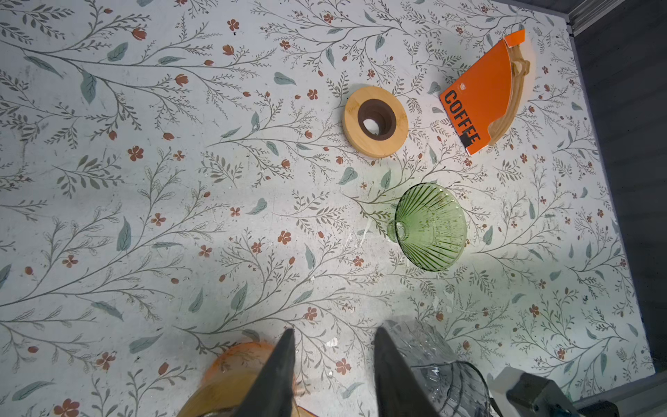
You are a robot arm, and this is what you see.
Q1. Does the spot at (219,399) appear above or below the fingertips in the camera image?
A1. Below.

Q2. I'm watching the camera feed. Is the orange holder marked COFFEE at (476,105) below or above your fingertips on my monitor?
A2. Above.

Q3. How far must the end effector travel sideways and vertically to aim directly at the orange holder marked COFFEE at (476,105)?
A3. 22.3 cm right, 6.0 cm up.

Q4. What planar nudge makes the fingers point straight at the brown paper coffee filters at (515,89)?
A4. 25.9 cm right, 8.0 cm up.

